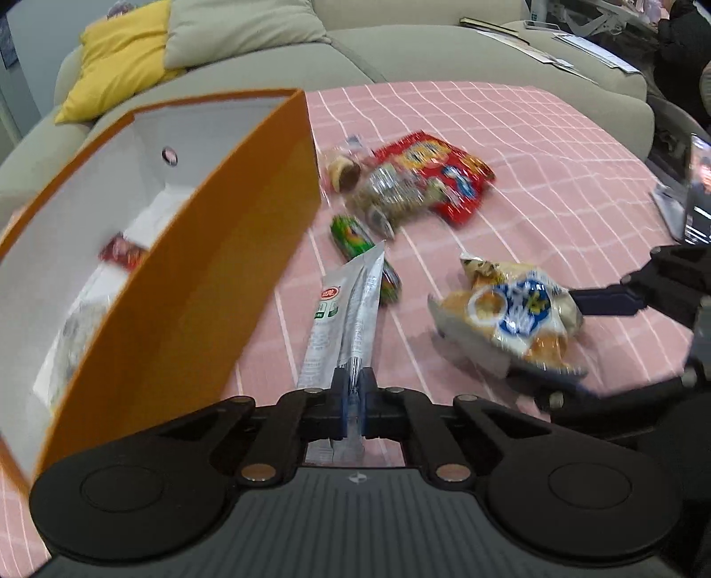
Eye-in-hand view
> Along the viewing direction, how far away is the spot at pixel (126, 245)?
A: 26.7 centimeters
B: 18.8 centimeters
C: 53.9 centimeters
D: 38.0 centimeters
A
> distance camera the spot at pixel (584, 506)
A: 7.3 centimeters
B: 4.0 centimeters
B
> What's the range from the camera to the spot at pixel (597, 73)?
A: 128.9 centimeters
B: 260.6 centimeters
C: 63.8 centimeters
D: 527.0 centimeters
C
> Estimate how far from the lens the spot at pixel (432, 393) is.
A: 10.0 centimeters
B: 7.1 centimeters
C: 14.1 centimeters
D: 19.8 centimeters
D
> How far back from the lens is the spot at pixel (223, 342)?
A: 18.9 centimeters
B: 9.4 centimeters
A
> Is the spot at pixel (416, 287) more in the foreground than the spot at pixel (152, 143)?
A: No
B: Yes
B
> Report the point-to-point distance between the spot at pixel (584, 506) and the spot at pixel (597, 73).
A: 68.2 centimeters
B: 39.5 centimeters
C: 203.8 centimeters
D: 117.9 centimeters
D
